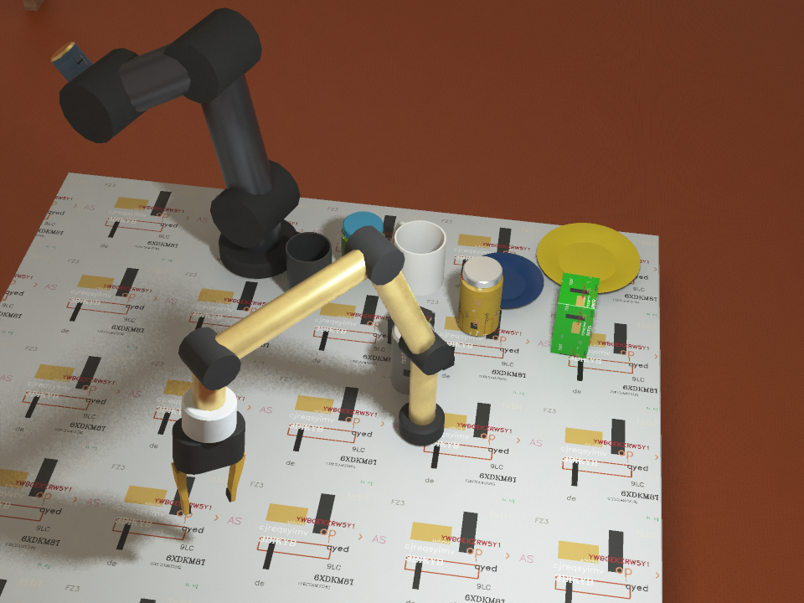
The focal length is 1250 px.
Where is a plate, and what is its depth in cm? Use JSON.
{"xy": [589, 255], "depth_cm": 224.2}
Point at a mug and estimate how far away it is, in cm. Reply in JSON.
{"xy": [421, 265], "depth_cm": 211.5}
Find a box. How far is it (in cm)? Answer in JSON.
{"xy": [574, 315], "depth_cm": 200.3}
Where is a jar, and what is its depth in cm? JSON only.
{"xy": [480, 296], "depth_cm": 202.4}
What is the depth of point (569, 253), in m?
2.244
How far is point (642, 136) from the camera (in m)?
3.817
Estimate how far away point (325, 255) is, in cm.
208.0
